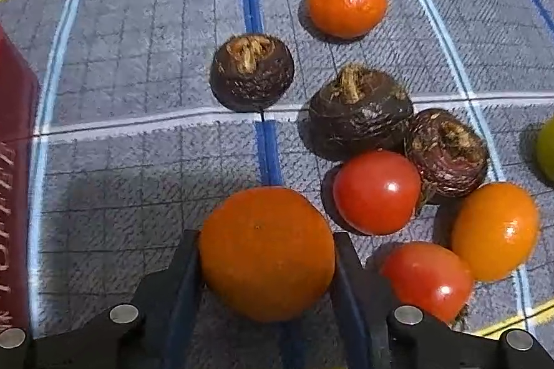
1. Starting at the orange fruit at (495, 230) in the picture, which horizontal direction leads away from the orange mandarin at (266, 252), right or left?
Right
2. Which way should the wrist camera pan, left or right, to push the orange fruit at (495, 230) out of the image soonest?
Left
